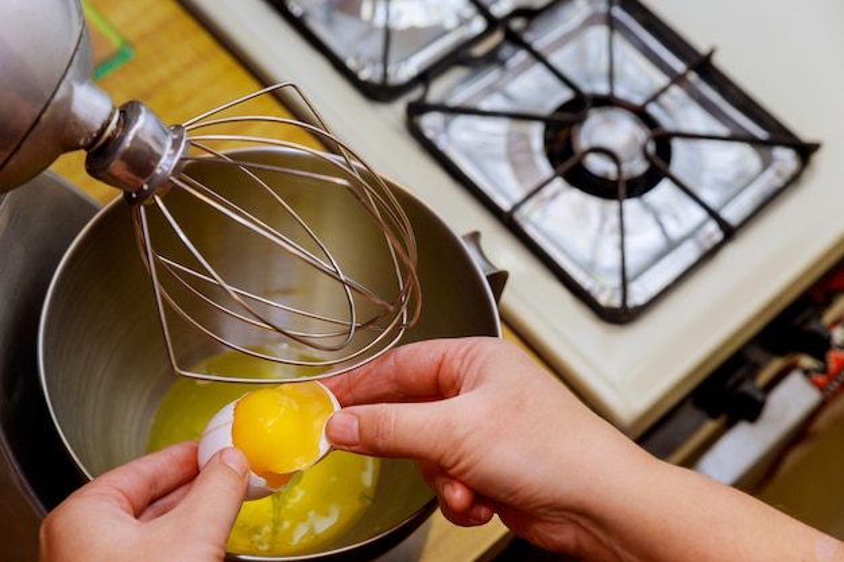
Would a 73 mm slot accommodate the white eggshell half located at (224, 440) widthwise? Answer in JSON.
Answer:
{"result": true}
If I'm looking through this camera, how far away is the whisk wire loop? Report lengths in mm. Roughly is fine. Answer in JSON.
Answer:
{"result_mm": 644}
